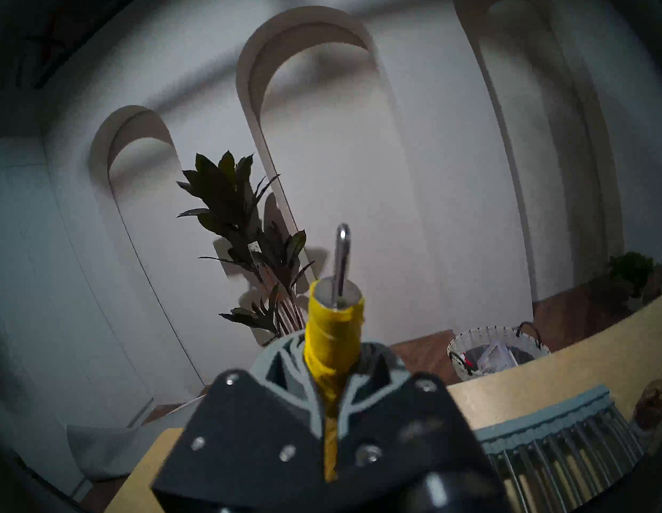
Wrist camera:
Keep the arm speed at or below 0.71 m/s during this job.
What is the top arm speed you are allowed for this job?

The top arm speed allowed is 0.71 m/s.

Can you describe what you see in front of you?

A gripper is in front of a curved wooden table with a grey slatted rack on it, and beyond it are a leafy plant, a basket on the floor and a white wall with arched recesses.

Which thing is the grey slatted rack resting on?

The grey slatted rack is on the light wooden table.

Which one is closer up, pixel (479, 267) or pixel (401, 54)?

Pixel (401, 54).

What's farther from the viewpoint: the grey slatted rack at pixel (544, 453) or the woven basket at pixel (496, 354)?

The woven basket.

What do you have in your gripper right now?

A yellow-wrapped object with a metal tip

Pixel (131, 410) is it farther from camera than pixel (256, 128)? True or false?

True.

